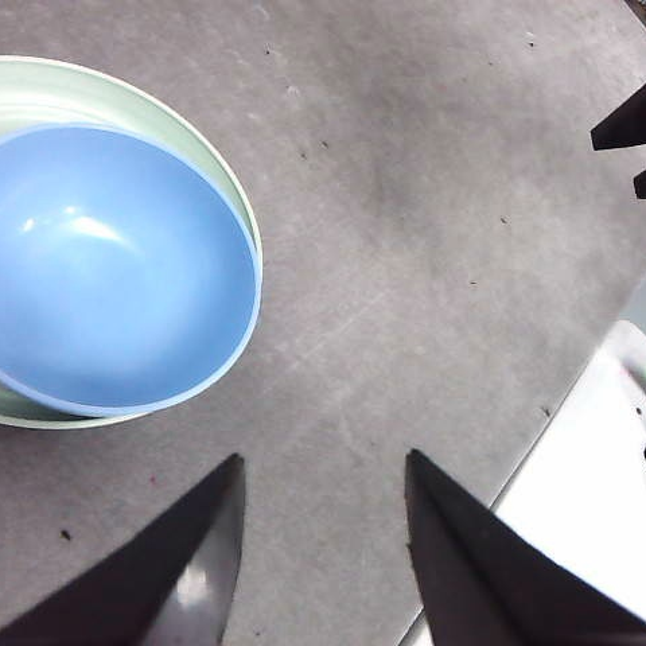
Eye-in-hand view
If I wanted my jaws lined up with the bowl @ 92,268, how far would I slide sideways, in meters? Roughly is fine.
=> left by 0.12 meters
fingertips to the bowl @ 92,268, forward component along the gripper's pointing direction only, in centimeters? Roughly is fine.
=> about 19 centimeters
